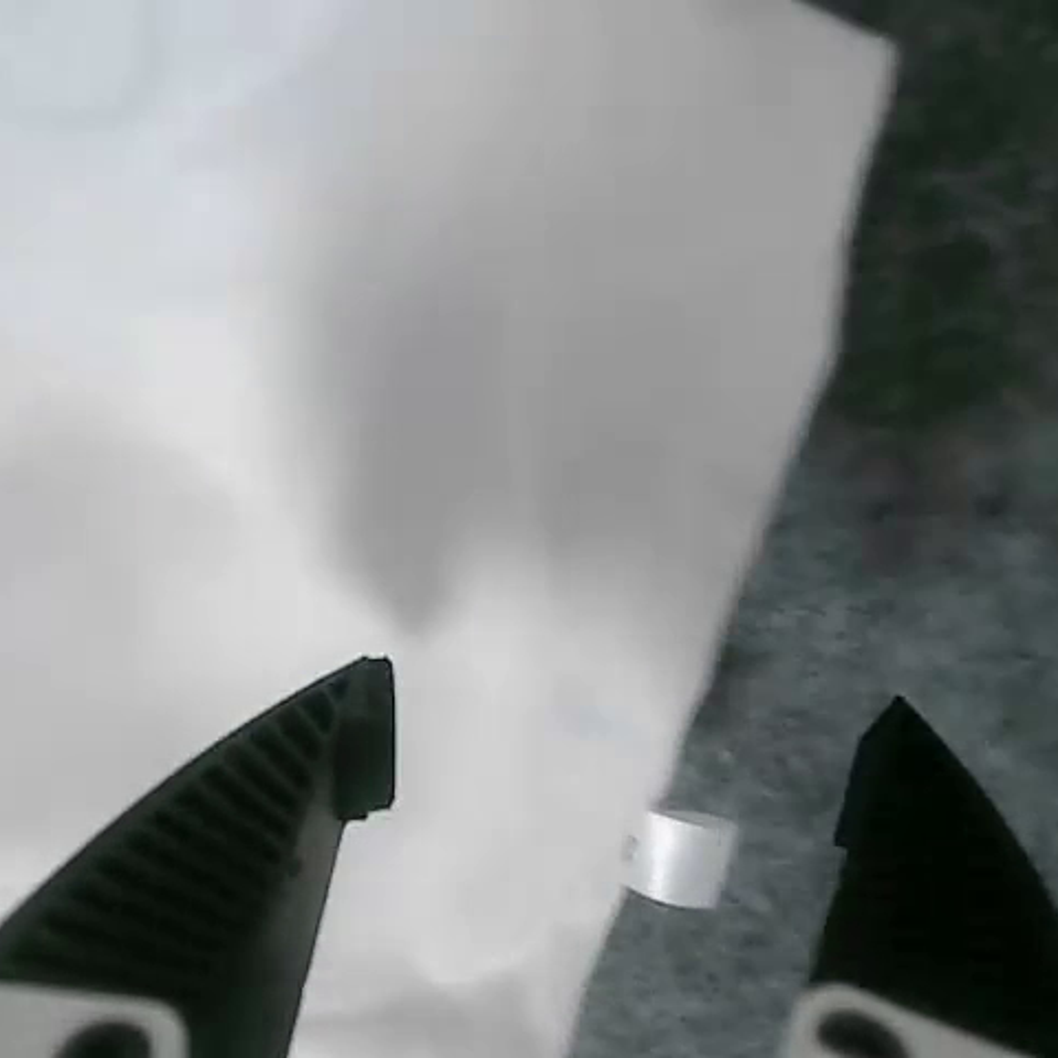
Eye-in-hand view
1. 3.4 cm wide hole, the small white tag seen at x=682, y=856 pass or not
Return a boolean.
True
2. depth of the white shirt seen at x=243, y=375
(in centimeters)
About 14 cm.
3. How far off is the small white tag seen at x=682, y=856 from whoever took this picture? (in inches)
About 6 in.
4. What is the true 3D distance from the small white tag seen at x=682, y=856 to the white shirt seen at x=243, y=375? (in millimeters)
About 99 mm.
